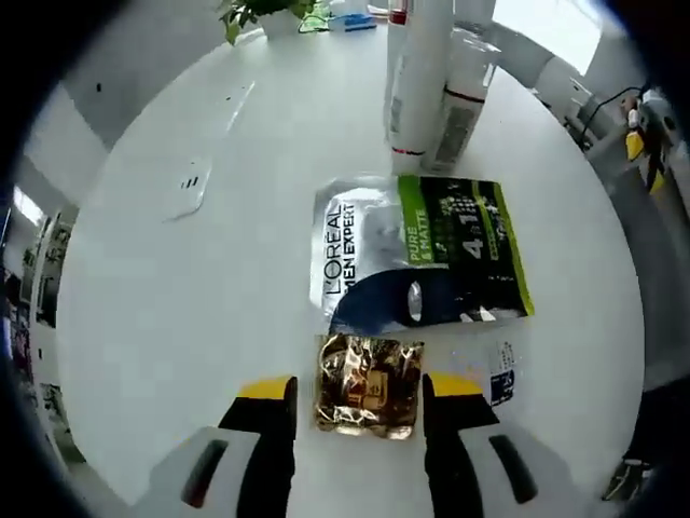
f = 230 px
- Please determine how far apart the spot at pixel column 494, row 106 and the spot at pixel column 391, row 215 are. Answer in mm. Just the number.
= 283
- Please determine how far apart the spot at pixel column 355, row 179 and the spot at pixel column 486, row 111 are. Answer in mm. Just the number.
= 236
- Please determine how far apart the spot at pixel column 501, row 154 and the spot at pixel column 300, row 311 are. Answer in mm. Just the number.
= 247
- How much further from the lens than the spot at pixel column 300, row 311 is the spot at pixel column 486, row 111, in mm? Just the number.
= 75
- For this image, determine the depth of the spot at pixel column 501, row 154. Answer in mm. Just the number.
= 182
- Report the depth value at the spot at pixel column 391, row 215. Answer in mm. Just the number.
= 154
- Farther one, the spot at pixel column 494, row 106 or the spot at pixel column 355, row 179?
= spot at pixel column 494, row 106
